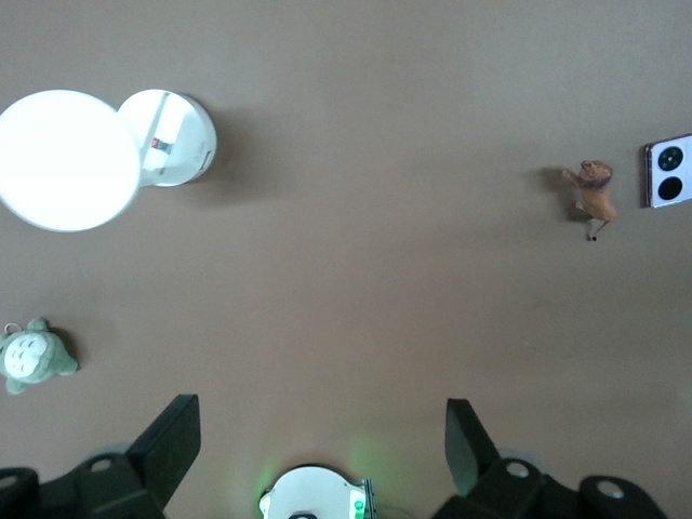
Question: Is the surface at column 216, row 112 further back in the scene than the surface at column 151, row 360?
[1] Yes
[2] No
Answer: 2

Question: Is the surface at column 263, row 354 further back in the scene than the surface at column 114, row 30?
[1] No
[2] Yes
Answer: 2

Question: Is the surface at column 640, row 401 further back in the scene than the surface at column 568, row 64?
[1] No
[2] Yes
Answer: 2

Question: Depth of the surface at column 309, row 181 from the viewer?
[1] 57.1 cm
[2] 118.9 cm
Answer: 1

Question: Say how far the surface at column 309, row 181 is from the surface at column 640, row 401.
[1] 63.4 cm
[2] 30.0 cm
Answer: 1

